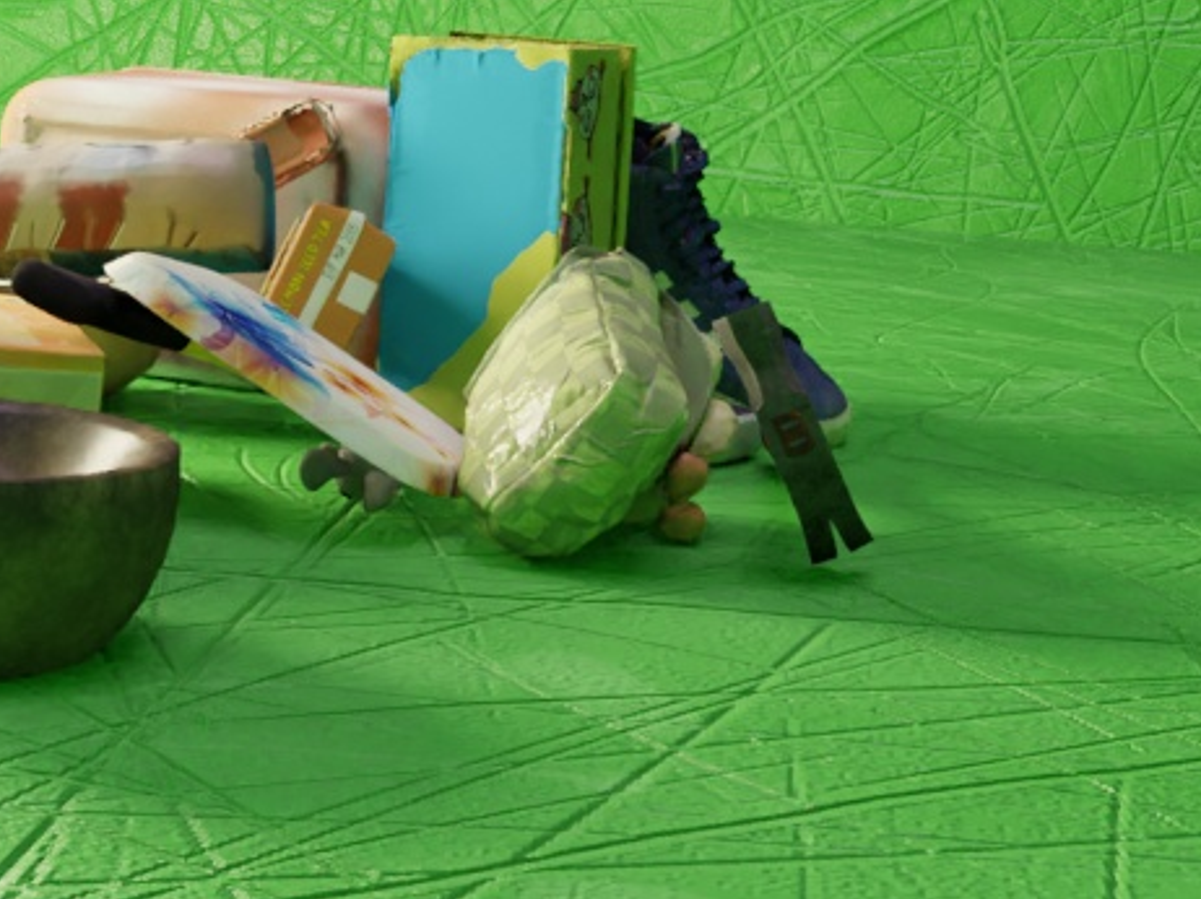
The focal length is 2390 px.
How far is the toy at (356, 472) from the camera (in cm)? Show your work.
Opposite edges: (300, 460), (398, 493)
Actual size ~ 4.7 cm
Size in the image = sqrt((398 - 300)**2 + (493 - 460)**2) = 103 px
Distance = focal length * actual size / size in the image = 2390 * 4.7 / 103 = 109.1 cm
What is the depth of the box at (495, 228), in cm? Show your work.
Opposite edges: (478, 35), (455, 425)
Actual size ~ 21.6 cm
Size in the image = sqrt((478 - 455)**2 + (425 - 35)**2) = 391 px
Distance = focal length * actual size / size in the image = 2390 * 21.6 / 391 = 132.0 cm
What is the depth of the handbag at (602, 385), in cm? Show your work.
Opposite edges: (667, 296), (492, 537)
Actual size ~ 13.2 cm
Size in the image = sqrt((667 - 492)**2 + (537 - 296)**2) = 298 px
Distance = focal length * actual size / size in the image = 2390 * 13.2 / 298 = 105.9 cm
